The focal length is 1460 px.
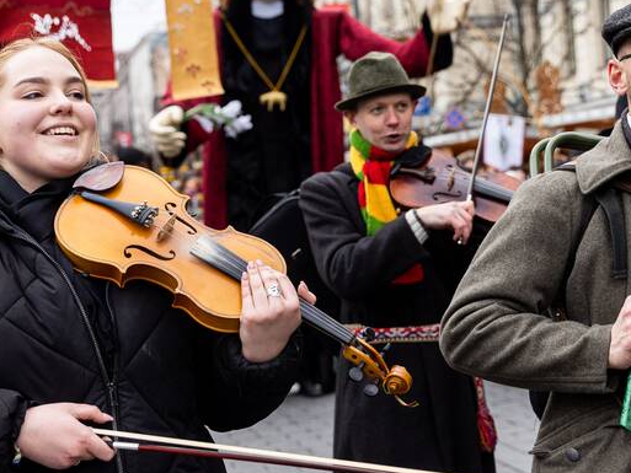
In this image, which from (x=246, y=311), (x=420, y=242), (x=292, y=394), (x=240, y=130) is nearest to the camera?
(x=246, y=311)

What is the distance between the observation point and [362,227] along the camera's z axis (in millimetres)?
5090

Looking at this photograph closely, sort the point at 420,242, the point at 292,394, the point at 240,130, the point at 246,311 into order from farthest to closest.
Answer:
the point at 292,394 → the point at 240,130 → the point at 420,242 → the point at 246,311

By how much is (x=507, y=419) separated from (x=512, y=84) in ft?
29.8

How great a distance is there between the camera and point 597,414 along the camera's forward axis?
3016 millimetres

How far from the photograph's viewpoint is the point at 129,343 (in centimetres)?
294

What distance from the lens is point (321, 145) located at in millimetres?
7487

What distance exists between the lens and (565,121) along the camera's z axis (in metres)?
16.6

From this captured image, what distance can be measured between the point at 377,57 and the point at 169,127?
1.96 m

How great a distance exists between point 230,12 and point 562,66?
28.6m

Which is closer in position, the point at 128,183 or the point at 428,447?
the point at 128,183

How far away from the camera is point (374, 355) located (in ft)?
11.5

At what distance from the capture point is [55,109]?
3062 millimetres

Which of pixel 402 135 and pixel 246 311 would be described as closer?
pixel 246 311

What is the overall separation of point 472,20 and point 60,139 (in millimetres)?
33056

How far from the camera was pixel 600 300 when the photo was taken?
10.0ft

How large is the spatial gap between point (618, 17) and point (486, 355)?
0.78 metres

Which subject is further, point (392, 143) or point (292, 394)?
point (292, 394)

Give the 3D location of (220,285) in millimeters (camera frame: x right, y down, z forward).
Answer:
(-188, 98, 2955)

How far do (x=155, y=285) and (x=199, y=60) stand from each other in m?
3.40

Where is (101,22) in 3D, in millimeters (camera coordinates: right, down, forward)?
(-916, -920, 6325)

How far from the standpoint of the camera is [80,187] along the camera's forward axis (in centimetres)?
301

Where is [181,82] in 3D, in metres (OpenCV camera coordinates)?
(-0.57, -0.66, 6.27)
